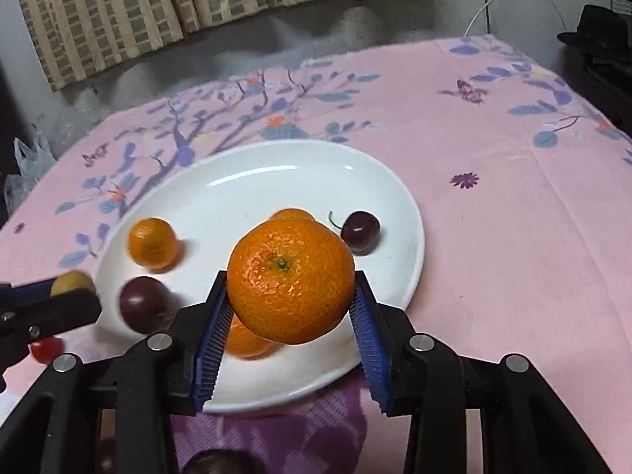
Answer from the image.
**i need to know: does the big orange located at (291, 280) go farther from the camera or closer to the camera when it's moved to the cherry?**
Farther

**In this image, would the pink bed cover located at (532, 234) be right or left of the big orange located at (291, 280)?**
Right

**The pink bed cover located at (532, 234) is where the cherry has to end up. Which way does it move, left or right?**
Right

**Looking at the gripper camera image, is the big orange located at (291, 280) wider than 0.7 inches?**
Yep

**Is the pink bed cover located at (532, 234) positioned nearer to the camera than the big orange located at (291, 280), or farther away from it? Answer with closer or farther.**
Farther

